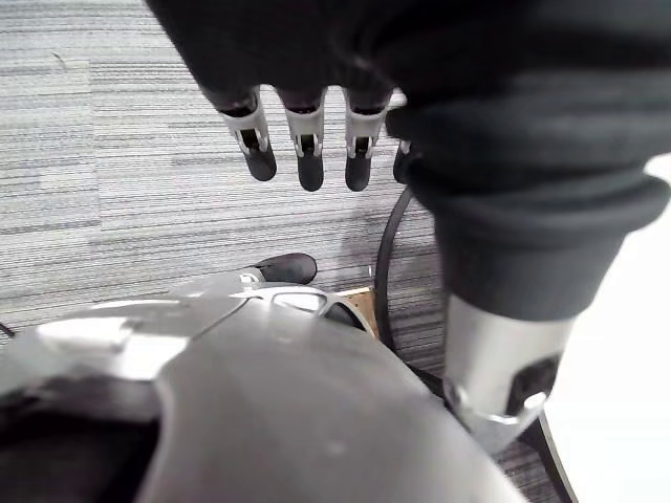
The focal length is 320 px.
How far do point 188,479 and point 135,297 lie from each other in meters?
0.560

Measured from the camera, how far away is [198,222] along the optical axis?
557mm

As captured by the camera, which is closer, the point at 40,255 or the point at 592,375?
the point at 592,375

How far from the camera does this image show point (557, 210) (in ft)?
0.173

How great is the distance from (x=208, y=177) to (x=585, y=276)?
0.601 m

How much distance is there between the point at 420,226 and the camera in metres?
0.644

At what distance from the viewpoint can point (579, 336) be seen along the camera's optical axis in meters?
0.246

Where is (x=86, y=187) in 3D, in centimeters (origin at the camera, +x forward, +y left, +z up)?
(53.1, 43.1, 12.4)

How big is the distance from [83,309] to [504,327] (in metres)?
0.646

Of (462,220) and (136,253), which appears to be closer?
(462,220)

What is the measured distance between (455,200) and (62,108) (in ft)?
2.388

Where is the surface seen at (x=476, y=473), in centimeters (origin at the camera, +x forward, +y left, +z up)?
(7.5, -3.1, -5.0)

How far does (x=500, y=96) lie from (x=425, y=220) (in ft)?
2.021

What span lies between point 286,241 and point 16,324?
446 millimetres

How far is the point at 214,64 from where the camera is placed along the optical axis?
0.086 meters

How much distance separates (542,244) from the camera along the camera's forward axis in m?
0.056

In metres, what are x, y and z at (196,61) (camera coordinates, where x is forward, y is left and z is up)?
(0.086, 0.040, 0.054)

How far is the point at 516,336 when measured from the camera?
6.9 centimetres

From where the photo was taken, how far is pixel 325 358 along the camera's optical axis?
4.39 inches

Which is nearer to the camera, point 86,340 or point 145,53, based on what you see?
point 86,340

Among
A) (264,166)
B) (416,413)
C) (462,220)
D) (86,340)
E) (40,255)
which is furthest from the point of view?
(40,255)

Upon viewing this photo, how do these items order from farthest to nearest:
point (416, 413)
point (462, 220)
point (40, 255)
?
point (40, 255), point (416, 413), point (462, 220)

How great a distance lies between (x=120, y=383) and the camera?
0.334ft
